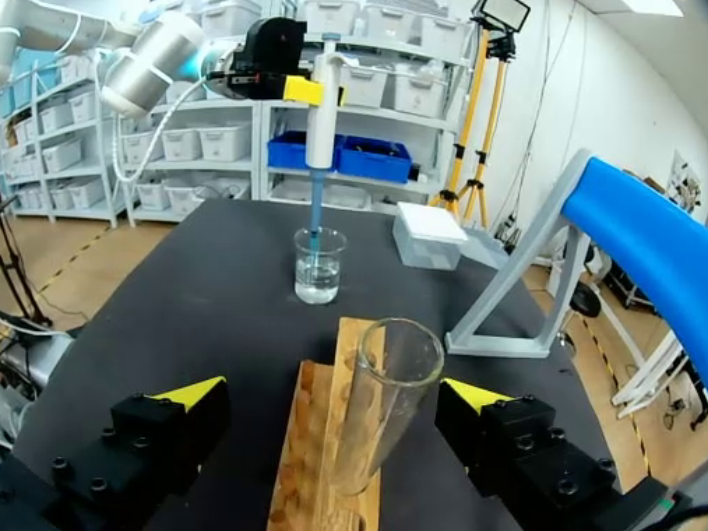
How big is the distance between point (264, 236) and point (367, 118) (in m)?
1.872

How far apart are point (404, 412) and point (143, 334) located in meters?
0.345

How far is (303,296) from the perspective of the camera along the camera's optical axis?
381mm

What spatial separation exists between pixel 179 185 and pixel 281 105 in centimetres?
102.9

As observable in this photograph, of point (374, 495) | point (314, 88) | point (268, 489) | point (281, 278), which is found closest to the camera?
point (374, 495)

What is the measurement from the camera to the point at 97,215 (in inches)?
73.51

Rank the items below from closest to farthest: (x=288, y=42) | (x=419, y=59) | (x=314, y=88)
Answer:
(x=314, y=88) → (x=288, y=42) → (x=419, y=59)

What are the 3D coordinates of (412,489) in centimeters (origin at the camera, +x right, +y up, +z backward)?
(5.4, -18.9, -19.4)

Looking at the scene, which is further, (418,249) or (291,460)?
(418,249)

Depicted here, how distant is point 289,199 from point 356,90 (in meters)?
0.822

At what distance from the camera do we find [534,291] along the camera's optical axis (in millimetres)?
1960

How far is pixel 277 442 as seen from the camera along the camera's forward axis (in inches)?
8.64

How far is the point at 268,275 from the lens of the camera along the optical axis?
0.421m

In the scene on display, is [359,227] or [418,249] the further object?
[359,227]

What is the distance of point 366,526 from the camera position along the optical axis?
11.0cm

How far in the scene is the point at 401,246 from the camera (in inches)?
20.28

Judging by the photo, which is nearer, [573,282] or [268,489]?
[268,489]

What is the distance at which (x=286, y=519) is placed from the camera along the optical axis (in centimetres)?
15.1

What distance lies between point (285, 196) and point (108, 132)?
6.165 feet

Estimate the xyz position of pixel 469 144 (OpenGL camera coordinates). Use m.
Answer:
(0.902, 0.935, -2.023)

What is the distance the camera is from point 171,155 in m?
1.662

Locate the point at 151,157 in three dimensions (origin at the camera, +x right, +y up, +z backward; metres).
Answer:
(-1.461, 0.818, -1.682)

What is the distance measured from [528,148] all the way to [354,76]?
1557 mm
